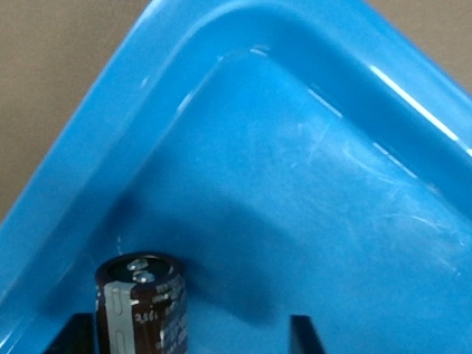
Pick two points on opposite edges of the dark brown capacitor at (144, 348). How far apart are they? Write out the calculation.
Real size ≈ 2.8 cm
Edges: (100, 350), (187, 347)
Size in pixels = sqrt((187 - 100)^2 + (350 - 347)^2) = 87 px
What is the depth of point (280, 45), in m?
0.129
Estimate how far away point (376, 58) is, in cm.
11.4
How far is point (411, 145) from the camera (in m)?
0.138
